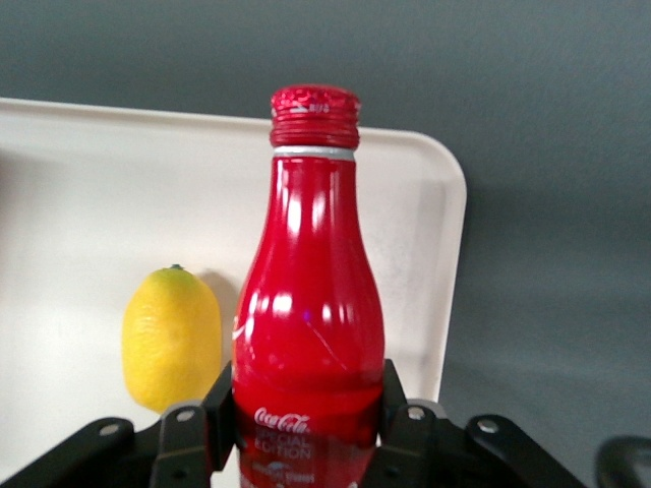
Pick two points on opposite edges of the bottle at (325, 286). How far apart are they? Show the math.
Actual size ≈ 3.7 cm
Edge pixels: (244, 286), (375, 286)
Size in pixels = 375 - 244 = 131 px
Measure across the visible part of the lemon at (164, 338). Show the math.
Actual size ≈ 4.8 cm
Edge pixels: (122, 338), (220, 338)
Size in pixels = 220 - 122 = 98 px
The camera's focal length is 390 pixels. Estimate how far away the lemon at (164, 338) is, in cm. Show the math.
Depth = focal length · actual size / size in pixels = 390 · 4.8 / 98 = 19.1 cm
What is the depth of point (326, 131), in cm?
10.2
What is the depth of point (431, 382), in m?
0.219
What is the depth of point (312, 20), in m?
0.234
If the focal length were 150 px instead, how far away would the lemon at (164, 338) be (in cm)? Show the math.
Depth = focal length · actual size / size in pixels = 150 · 4.8 / 98 = 7.3 cm
